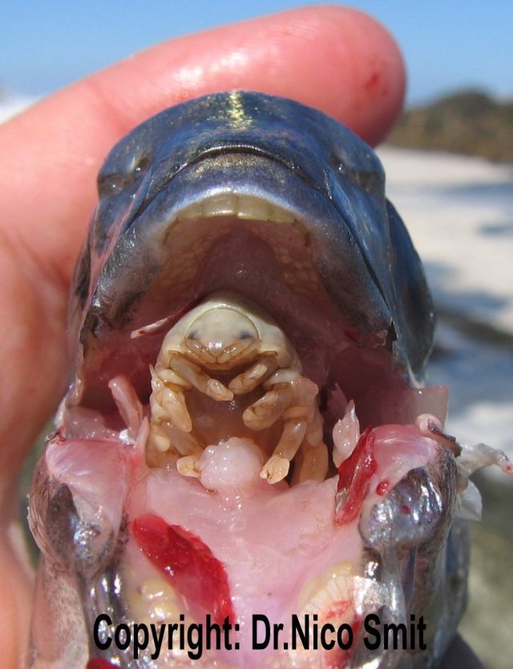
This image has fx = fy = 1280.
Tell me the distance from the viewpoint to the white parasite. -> ~17.5 centimetres
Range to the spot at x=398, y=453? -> ~16.9 centimetres
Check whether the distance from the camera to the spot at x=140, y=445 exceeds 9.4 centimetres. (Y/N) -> Y
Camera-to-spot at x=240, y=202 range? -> ~16.4 centimetres
